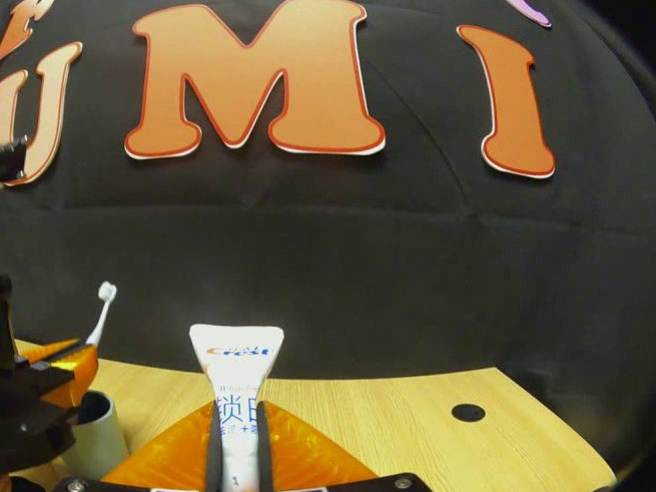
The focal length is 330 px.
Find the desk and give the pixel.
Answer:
(472, 466)

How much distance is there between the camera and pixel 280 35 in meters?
0.350

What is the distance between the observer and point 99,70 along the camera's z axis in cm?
33.9

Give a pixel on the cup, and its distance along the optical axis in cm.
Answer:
(98,432), 15.9 cm

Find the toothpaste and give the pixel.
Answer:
(236,377)

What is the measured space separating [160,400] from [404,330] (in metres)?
0.354

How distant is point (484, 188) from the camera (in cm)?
40.3

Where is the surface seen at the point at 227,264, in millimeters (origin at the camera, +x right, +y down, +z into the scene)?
(-131, 27, 408)

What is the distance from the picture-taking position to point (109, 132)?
1.187 feet

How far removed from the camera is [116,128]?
361 millimetres

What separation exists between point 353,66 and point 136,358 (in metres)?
0.590

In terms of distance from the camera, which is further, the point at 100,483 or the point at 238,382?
the point at 238,382

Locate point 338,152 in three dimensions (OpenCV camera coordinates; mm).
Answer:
(18, -130, 386)

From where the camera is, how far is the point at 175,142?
372 millimetres

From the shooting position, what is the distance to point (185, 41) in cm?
34.2

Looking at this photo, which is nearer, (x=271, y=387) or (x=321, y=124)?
(x=321, y=124)

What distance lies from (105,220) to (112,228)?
0.019m

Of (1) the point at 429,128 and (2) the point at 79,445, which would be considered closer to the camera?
(2) the point at 79,445

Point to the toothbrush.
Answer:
[107,297]

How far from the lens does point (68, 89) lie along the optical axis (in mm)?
339

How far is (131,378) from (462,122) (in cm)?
63.1
